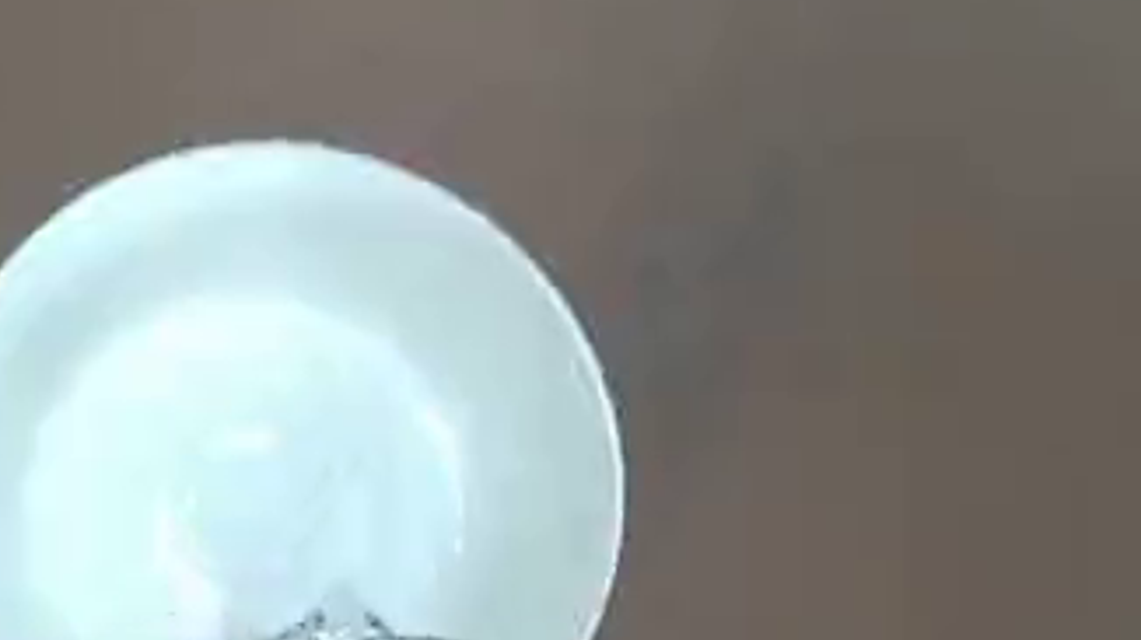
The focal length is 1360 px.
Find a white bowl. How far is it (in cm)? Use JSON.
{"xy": [264, 386], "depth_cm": 26.8}
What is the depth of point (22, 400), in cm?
23.7
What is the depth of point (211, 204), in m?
0.24
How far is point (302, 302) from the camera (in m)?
0.27
